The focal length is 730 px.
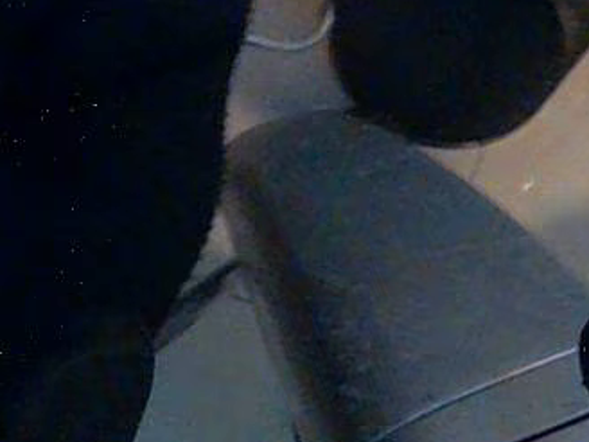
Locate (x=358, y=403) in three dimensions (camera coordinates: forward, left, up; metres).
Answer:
(0.147, -0.013, -0.038)

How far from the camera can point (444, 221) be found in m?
0.18

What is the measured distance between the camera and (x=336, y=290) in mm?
169

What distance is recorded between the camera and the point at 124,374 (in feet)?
0.31

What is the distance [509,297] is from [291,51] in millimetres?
548

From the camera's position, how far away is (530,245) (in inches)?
6.90

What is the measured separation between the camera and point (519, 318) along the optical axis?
14.7 cm

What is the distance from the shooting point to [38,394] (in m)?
0.07

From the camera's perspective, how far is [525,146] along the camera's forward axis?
0.64 metres

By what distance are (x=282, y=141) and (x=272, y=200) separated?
33mm

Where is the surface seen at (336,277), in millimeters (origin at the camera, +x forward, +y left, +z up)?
(172, -10, -14)

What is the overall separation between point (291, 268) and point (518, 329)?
0.06 m

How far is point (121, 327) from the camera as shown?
9.5 centimetres

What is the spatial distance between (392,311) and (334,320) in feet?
0.05

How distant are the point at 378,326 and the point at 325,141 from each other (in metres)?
0.09

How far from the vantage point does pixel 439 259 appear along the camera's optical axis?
166 mm

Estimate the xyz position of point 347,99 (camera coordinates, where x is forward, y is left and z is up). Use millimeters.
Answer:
(663, -48, 108)
